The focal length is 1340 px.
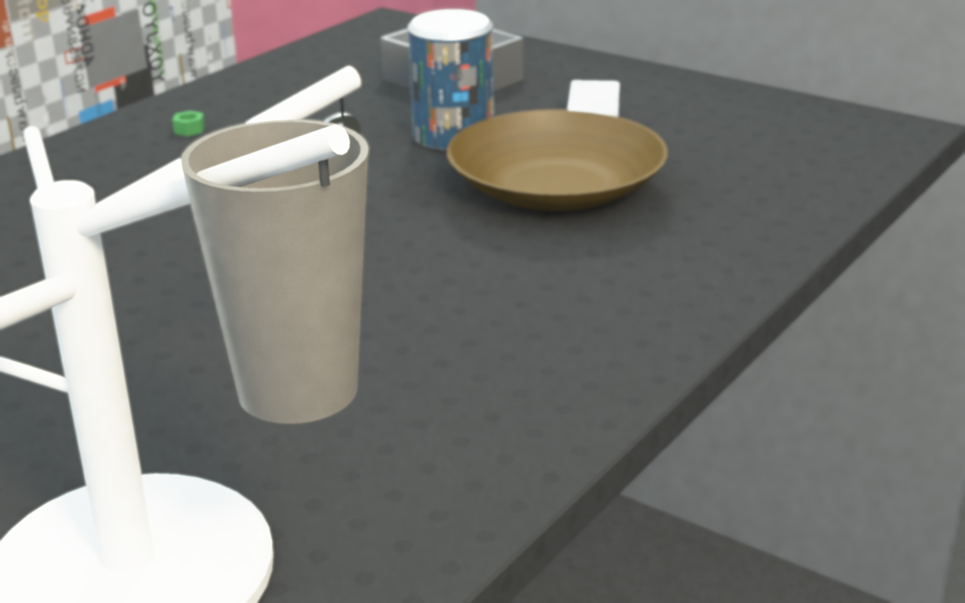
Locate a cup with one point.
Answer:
[284,270]

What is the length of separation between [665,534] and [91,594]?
1.325 metres

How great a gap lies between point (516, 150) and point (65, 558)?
1.966 ft

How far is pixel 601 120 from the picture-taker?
1181 mm

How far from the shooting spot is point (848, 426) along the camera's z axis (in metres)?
1.702

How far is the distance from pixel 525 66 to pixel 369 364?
0.602m

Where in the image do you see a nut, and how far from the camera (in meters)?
[188, 123], 1.244 meters

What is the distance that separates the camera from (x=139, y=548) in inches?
27.02

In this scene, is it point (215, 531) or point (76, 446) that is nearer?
point (215, 531)

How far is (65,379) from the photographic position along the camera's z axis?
2.120 feet

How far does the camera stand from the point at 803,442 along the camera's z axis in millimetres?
1753

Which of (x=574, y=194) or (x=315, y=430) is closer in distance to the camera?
(x=315, y=430)

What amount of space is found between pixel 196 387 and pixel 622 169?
443 mm

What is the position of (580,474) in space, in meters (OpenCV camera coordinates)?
(0.057, 0.100, 0.779)

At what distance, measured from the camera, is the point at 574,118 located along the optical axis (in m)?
1.190

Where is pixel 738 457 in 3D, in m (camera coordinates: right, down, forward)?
(0.348, 0.213, 1.828)

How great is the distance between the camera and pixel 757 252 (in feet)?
3.355

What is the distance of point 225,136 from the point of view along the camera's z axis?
56.0cm

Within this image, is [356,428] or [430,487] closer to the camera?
[430,487]
